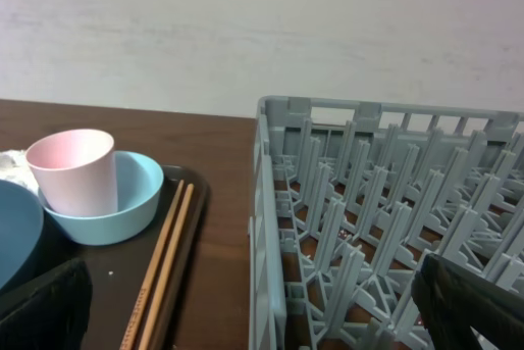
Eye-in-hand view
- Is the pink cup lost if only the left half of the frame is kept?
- No
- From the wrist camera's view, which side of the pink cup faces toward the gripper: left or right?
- Right
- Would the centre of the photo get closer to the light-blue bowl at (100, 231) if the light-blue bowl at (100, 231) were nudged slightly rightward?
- Yes
